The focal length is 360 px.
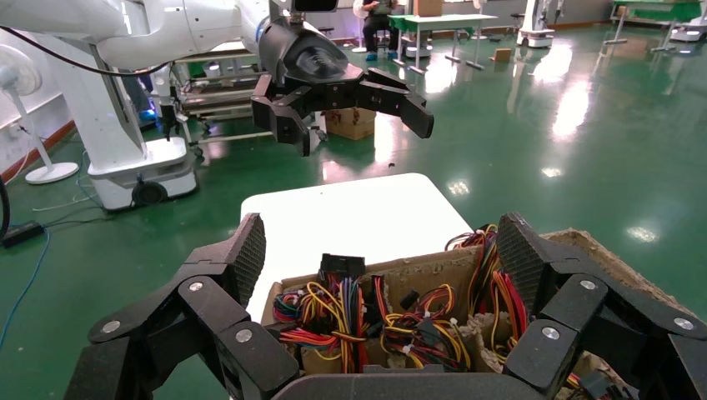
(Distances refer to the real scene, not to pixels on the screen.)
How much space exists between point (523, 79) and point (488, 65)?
694 mm

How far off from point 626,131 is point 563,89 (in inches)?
42.45

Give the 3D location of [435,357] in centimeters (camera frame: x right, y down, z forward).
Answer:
(7.3, 14.0, 33.0)

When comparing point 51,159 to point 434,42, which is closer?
point 51,159

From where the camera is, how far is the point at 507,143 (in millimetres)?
2722

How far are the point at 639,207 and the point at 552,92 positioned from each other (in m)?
2.02

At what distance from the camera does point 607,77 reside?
395.4cm

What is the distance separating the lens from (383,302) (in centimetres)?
37.2

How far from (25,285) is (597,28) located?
8.10 meters

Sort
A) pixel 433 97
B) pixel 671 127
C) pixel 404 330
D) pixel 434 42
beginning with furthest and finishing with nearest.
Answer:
1. pixel 434 42
2. pixel 433 97
3. pixel 671 127
4. pixel 404 330

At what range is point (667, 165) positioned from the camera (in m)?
2.36

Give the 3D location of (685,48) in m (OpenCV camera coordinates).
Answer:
(4.411, -2.079, 4.827)

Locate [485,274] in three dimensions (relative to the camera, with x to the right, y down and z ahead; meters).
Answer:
(0.155, 0.084, 0.434)

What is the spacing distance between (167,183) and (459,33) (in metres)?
5.89

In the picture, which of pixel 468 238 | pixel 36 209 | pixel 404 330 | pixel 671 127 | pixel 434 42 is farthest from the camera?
pixel 434 42

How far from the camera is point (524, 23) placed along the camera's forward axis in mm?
5594

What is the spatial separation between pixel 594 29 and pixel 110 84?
7289mm

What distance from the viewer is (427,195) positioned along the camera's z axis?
3.424 ft

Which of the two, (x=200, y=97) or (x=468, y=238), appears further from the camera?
(x=200, y=97)

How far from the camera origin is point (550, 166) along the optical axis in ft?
7.91

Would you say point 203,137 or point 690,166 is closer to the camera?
point 690,166

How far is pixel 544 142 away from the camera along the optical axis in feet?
8.90

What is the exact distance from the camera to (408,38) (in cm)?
525.9
